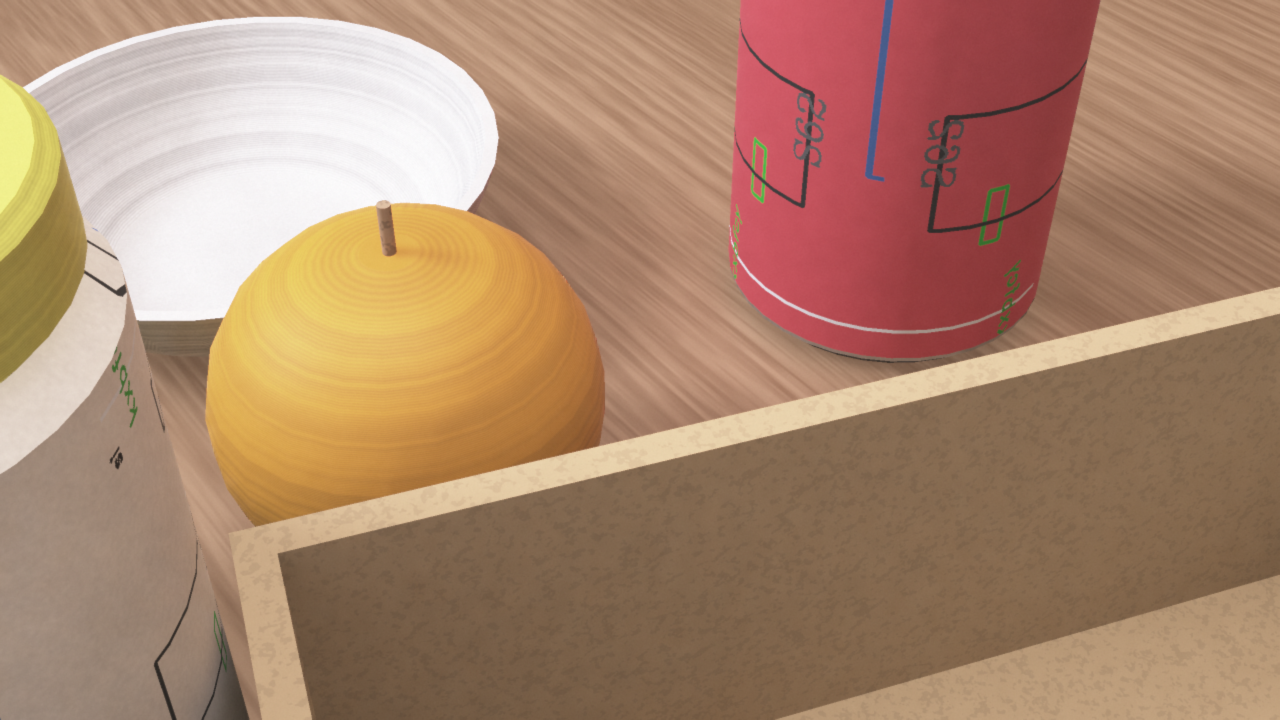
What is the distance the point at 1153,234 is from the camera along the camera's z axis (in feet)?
1.264

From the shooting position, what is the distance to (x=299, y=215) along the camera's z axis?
384 mm

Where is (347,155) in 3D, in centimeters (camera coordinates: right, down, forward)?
(-7.6, -5.3, 39.8)

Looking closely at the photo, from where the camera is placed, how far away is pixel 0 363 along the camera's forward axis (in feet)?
0.463

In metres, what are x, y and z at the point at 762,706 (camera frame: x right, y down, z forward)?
(0.021, 0.061, 0.269)

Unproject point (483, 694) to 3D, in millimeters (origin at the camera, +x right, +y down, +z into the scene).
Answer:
(-25, 52, 241)

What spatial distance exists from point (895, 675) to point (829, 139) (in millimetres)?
108

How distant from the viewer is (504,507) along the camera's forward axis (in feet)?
0.706

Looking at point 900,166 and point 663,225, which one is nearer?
point 900,166

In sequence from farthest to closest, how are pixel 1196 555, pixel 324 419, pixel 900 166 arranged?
pixel 900 166 > pixel 1196 555 > pixel 324 419

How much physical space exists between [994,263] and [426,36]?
0.205 meters

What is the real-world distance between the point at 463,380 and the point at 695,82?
206 millimetres

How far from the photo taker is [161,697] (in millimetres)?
178

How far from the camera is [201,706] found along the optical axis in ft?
0.618

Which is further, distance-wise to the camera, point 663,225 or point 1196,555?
point 663,225

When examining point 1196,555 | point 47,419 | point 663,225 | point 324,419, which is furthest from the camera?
point 663,225

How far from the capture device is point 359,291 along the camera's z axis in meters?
0.261

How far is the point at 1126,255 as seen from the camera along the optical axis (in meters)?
0.379

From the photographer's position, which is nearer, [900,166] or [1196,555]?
[1196,555]

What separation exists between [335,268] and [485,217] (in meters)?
0.127

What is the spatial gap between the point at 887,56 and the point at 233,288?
16.4cm

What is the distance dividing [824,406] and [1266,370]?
8.0cm

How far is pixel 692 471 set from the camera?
0.223 metres
